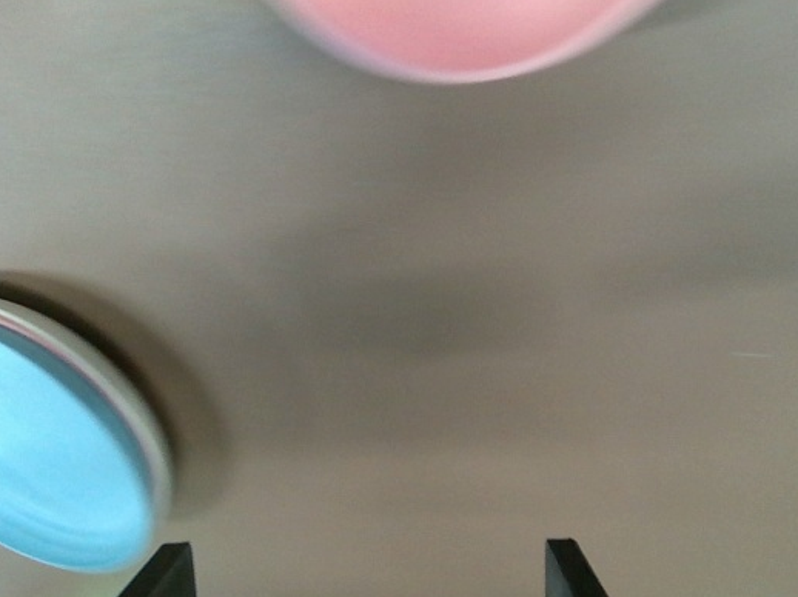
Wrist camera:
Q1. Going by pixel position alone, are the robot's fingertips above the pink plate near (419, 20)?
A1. No.

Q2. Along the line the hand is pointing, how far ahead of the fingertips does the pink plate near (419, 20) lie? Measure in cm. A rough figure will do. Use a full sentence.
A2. Looking down the gripper's axis, the fingertips are behind the pink plate by 5 centimeters.

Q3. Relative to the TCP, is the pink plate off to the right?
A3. Yes

